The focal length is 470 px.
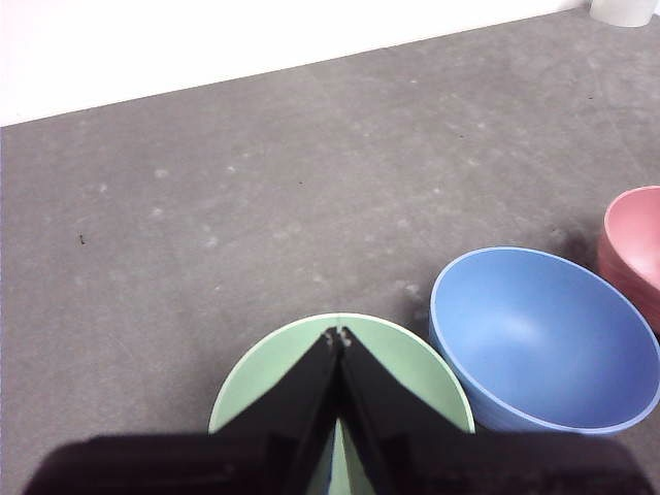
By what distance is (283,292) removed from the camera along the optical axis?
17.14 inches

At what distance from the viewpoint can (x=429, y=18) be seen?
2.733 ft

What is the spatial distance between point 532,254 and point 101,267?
0.39 m

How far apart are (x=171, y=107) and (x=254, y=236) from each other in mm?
315

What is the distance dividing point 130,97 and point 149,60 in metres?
0.06

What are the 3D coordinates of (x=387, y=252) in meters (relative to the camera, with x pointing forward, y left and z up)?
(0.472, -0.050, -0.004)

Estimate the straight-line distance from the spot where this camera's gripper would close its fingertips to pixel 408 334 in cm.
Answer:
19.4

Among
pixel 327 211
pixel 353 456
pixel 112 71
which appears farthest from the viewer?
pixel 112 71

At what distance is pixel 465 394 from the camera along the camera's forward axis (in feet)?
0.99

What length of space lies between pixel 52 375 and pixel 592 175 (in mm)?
594

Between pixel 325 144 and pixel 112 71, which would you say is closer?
pixel 325 144

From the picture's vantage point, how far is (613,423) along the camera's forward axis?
0.29 m

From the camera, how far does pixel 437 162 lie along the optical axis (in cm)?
58.3

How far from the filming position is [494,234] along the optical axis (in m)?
0.49

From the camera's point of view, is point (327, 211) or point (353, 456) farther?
point (327, 211)

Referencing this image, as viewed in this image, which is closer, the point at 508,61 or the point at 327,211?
the point at 327,211

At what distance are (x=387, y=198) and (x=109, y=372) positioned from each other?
326 millimetres

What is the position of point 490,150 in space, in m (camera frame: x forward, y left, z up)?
(0.602, -0.195, 0.126)

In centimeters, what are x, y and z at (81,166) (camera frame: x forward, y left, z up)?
(57.9, 31.5, 10.1)

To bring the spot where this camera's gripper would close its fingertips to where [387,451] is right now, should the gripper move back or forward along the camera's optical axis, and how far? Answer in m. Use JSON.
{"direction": "back", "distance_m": 0.055}

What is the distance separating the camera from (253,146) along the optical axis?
2.002 ft

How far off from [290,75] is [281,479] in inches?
30.07

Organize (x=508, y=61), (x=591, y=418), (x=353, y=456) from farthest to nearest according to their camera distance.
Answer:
1. (x=508, y=61)
2. (x=591, y=418)
3. (x=353, y=456)

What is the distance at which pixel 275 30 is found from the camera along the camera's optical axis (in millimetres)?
729

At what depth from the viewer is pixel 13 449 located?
1.089ft

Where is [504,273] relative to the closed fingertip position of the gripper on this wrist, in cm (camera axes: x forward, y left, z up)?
(25.8, -13.5, 0.9)

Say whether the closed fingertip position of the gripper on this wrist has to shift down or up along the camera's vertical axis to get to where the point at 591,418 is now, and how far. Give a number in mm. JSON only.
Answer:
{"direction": "down", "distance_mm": 83}
